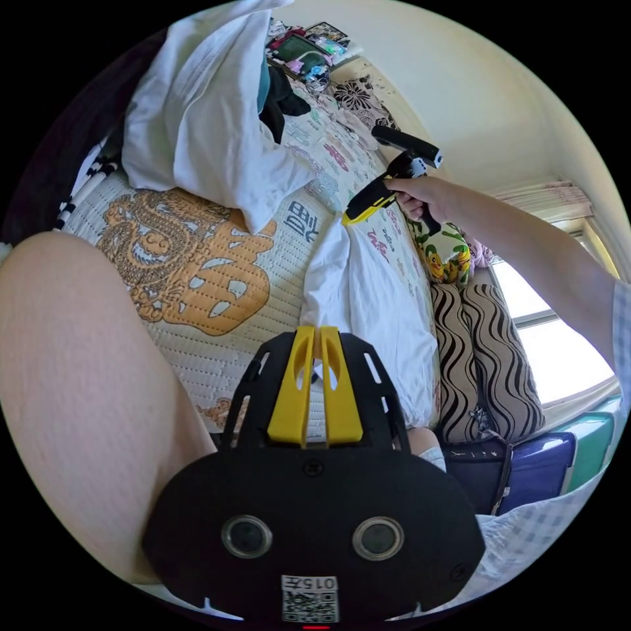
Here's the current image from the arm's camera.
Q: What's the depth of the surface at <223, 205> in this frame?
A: 15.1 cm
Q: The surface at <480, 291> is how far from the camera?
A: 86.9 cm
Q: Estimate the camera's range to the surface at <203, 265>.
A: 13.8 cm
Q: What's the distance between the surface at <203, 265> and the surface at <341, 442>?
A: 16.0 cm
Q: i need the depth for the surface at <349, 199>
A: 39.1 cm
